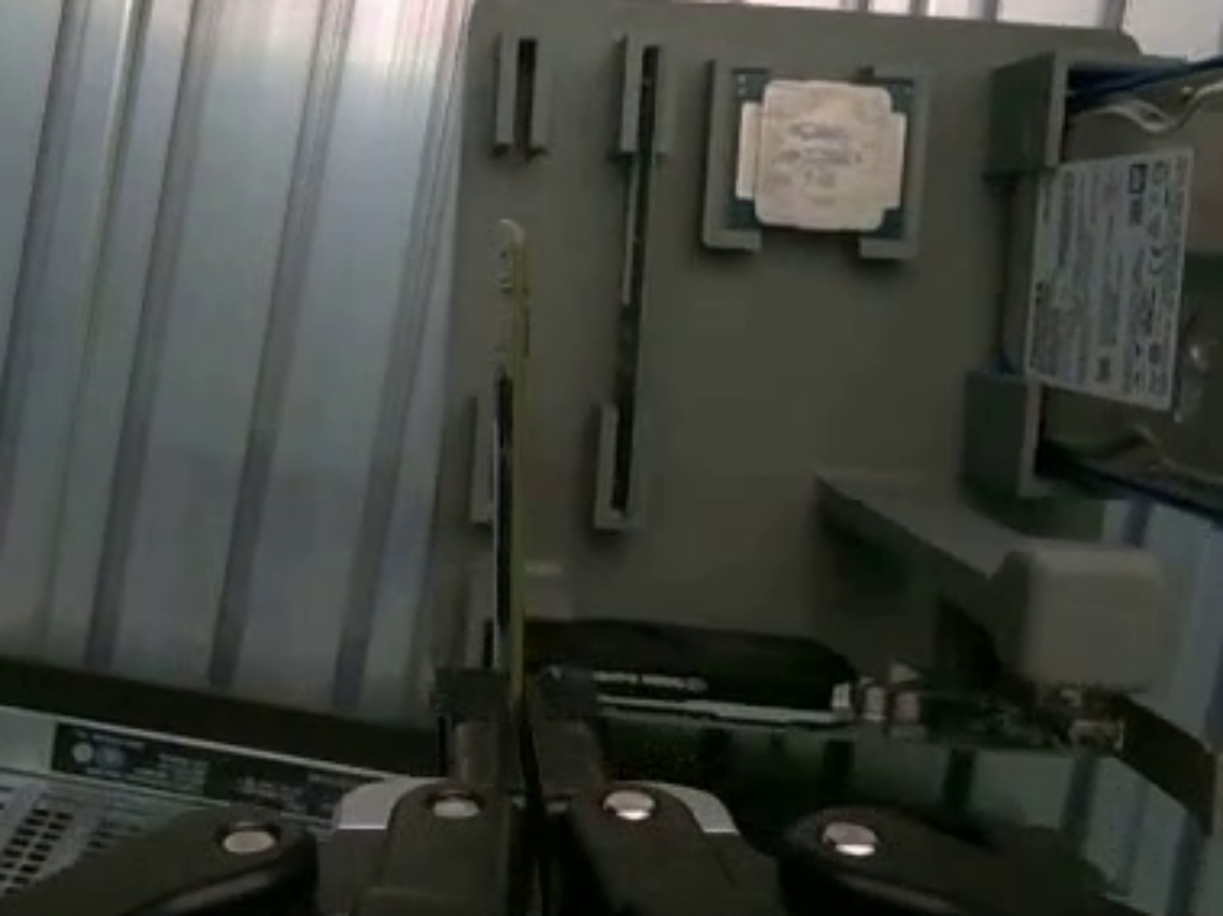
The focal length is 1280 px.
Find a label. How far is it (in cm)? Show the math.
Pixel: (1114, 214)
Opposite edges: (1098, 394), (1116, 159)
Apparent span = √((1116 − 1098)² + (394 − 159)²) = 236 px
Physical span ≈ 6.1 cm
Distance = focal length × physical span ÷ apparent span = 1280 × 6.1 ÷ 236 = 33.1 cm
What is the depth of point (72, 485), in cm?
40.0
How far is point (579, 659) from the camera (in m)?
0.323
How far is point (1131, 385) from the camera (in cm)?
31.1
